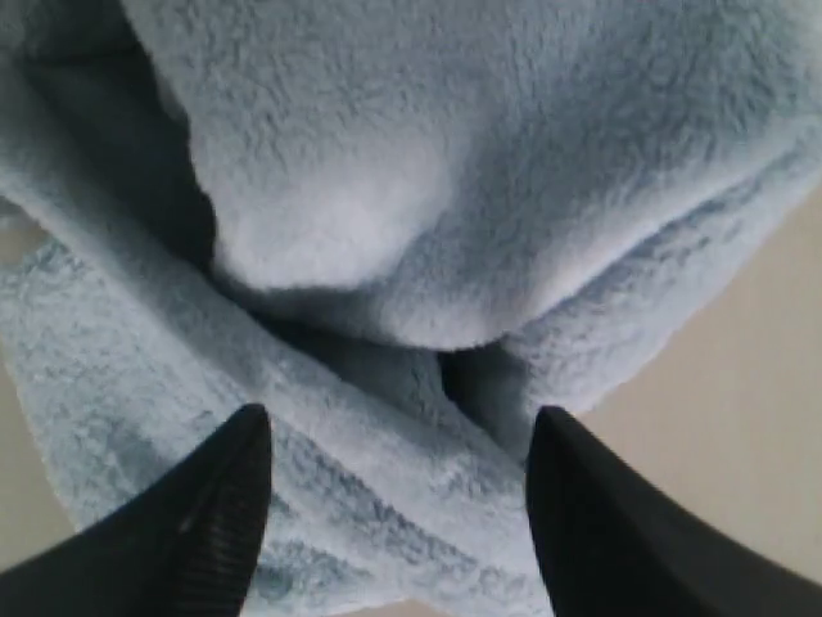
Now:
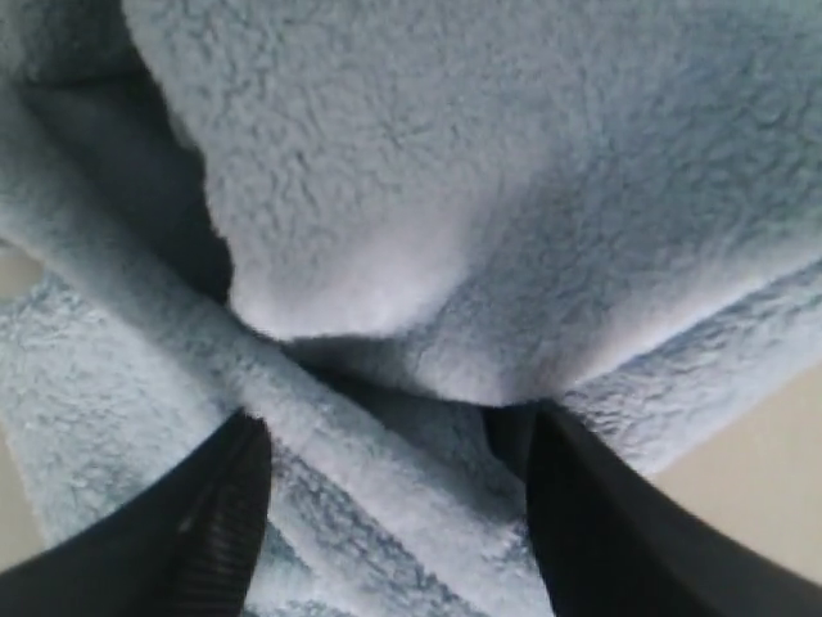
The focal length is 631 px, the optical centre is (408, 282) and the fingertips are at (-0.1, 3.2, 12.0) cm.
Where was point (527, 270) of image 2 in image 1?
[469, 224]
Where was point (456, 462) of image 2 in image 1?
[413, 403]
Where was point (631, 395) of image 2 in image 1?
[560, 336]
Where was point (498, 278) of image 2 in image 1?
[446, 232]
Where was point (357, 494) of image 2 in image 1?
[320, 440]
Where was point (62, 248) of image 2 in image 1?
[55, 208]
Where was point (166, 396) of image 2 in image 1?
[158, 352]
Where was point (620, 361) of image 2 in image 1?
[549, 305]
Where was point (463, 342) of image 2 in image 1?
[417, 292]
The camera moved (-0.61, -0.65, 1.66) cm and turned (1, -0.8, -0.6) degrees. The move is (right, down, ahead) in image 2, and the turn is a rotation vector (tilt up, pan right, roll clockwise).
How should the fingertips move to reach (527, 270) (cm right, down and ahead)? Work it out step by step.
In image 1: (469, 224)
Lens distortion: small
With the camera's turn undone = (469, 224) rotated by (-1, 0.8, 0.6) degrees = (478, 236)
Parallax in x = 478 - 527 = -49 px
Pixels from centre = 478 - 408 = 70 px
Depth = (focal length · move right - pixels from centre · move ahead) / parallax = (631 · (-0.61) - 70 · 1.66) / (-49) = (-384.91 - 116.2) / (-49) = -501.11 / (-49) = 10.2 cm
Right of the camera = (x - centre x) · depth / focal length = (527 - 408) · 10.2 / 631 = 1.9 cm
Down from the camera = (y - centre y) · depth / focal length = (270 - 282) · 10.2 / 631 = -0.2 cm
From the fingertips = (right, down, depth) - fingertips = (1.9, -0.2, 10.2) - (-0.1, 3.2, 12.0) = (2.0, -3.4, -1.8) cm
Would closing now pinch that exact spot? no
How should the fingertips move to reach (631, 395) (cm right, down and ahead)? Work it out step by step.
In image 1: (560, 336)
Lens distortion: small
With the camera's turn undone = (560, 336) rotated by (-1, 0.8, 0.6) degrees = (569, 349)
Parallax in x = 569 - 631 = -62 px
Pixels from centre = 569 - 408 = 161 px
Depth = (focal length · move right - pixels from centre · move ahead) / parallax = (631 · (-0.61) - 161 · 1.66) / (-62) = (-384.91 - 267.26) / (-62) = -652.17 / (-62) = 10.5 cm
Right of the camera = (x - centre x) · depth / focal length = (631 - 408) · 10.5 / 631 = 3.7 cm
Down from the camera = (y - centre y) · depth / focal length = (395 - 282) · 10.5 / 631 = 1.9 cm
From the fingertips = (right, down, depth) - fingertips = (3.7, 1.9, 10.5) - (-0.1, 3.2, 12.0) = (3.8, -1.3, -1.5) cm
Would closing now pinch that exact spot? no
